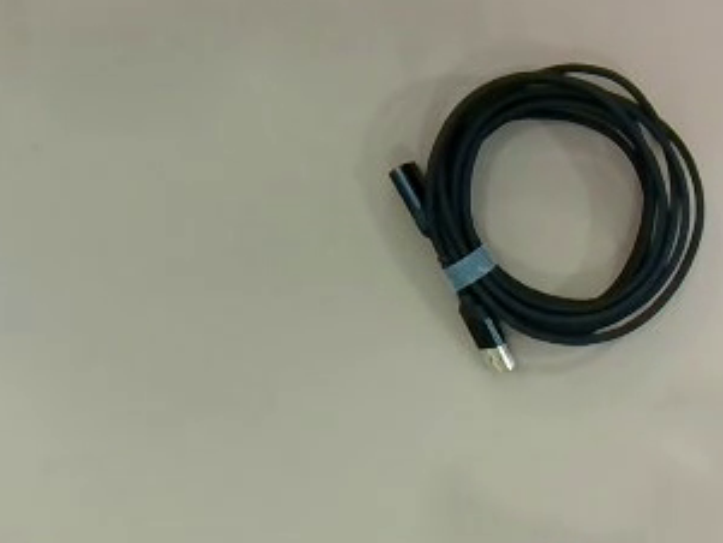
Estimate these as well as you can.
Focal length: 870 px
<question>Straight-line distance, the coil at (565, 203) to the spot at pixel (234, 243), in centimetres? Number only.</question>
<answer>15.1</answer>
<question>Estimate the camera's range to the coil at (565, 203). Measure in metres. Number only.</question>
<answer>0.394</answer>
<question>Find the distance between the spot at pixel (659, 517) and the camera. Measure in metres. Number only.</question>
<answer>0.385</answer>
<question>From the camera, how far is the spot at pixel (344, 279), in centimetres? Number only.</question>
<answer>38.0</answer>
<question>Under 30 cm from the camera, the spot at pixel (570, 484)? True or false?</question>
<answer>false</answer>
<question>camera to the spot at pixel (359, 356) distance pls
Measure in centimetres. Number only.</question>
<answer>37.7</answer>
